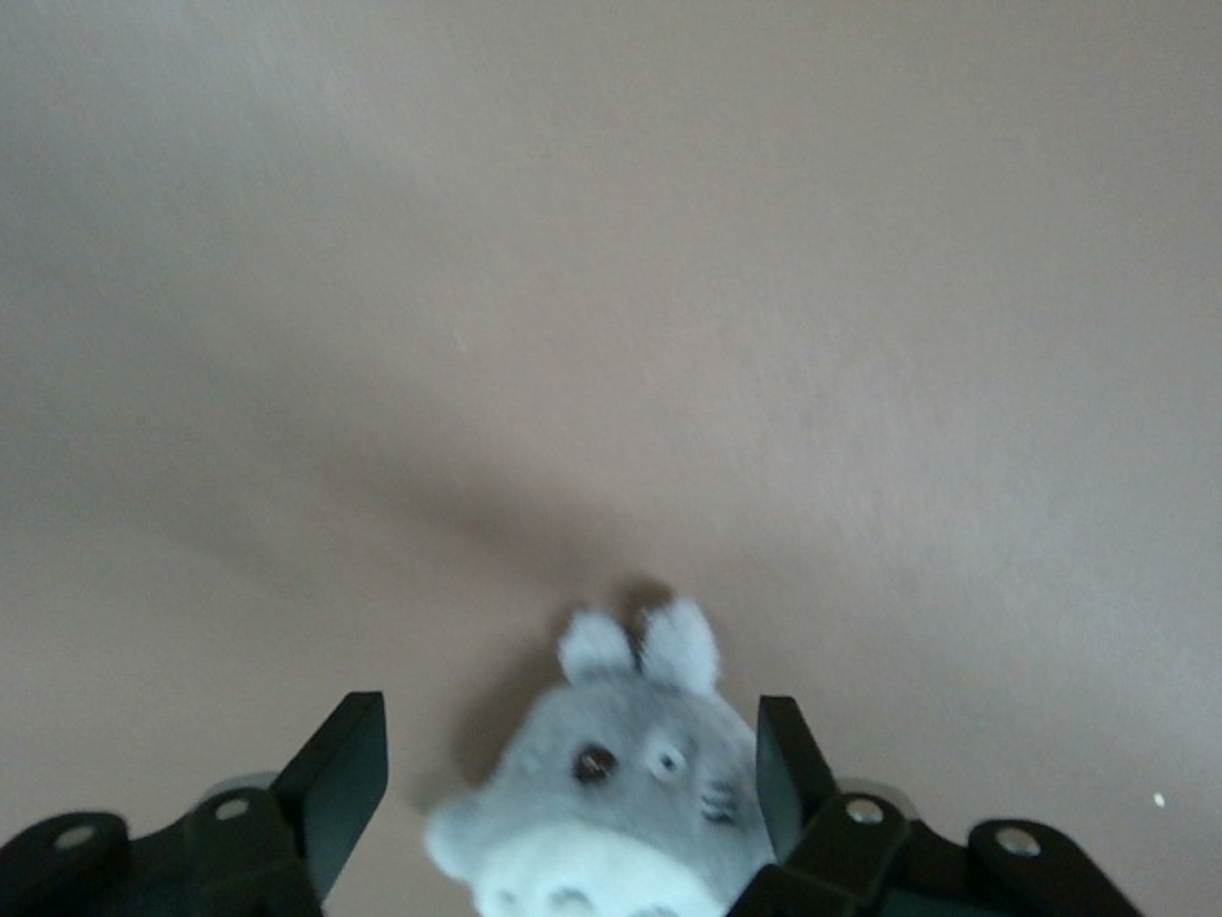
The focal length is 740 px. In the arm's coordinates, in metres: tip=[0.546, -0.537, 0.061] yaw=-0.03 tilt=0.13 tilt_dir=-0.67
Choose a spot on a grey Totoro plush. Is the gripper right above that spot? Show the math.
Grey Totoro plush: pixel (606, 803)
Spot straight below the gripper: (562, 650)
Offset right in the picture: about 0.009 m
Offset up in the picture: about -0.019 m
Picture right, in the arm's axes = (cos(yaw), sin(yaw)) = (cos(-0.03), sin(-0.03)) = (1.000, -0.030)
Picture up, in the arm's axes = (-sin(yaw), cos(yaw)) = (0.030, 1.000)
Move = offset right * picture right + offset up * picture up = 0.009 * (1.000, -0.030) + (-0.019) * (0.030, 1.000) = (0.008, -0.019) m
Target = tip + move = (0.546, -0.537) + (0.008, -0.019) = (0.554, -0.556) m
Length of the move = sqrt(0.008^2 + (-0.019)^2) = 0.021 m
Lined up (within 0.02 m)? 0.021 >= 0.02, so no
